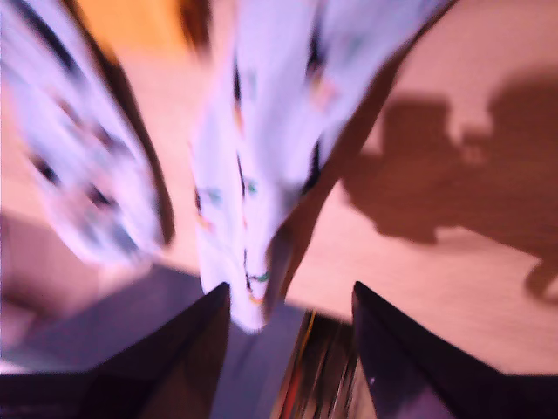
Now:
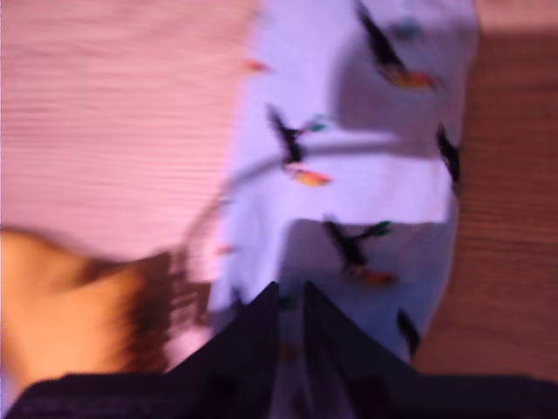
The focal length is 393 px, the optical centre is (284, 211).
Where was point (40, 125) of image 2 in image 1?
out of view
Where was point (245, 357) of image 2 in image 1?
on the gripper
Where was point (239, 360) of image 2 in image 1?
on the gripper
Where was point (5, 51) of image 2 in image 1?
out of view
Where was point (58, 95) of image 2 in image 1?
out of view
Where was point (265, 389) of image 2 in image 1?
on the gripper
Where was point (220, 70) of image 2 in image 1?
out of view
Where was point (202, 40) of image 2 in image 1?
out of view
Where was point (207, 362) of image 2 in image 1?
on the gripper
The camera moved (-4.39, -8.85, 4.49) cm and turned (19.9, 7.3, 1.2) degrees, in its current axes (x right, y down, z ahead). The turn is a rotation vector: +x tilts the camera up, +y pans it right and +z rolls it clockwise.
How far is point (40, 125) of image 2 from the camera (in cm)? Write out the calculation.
Same point in image 1: out of view, so can't triangulate
Depth by eye ≈ 16.3 cm
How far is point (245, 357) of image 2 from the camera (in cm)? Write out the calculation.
Same point in image 1: it moves with the camera, so can't triangulate
Depth by eye ≈ 8.4 cm
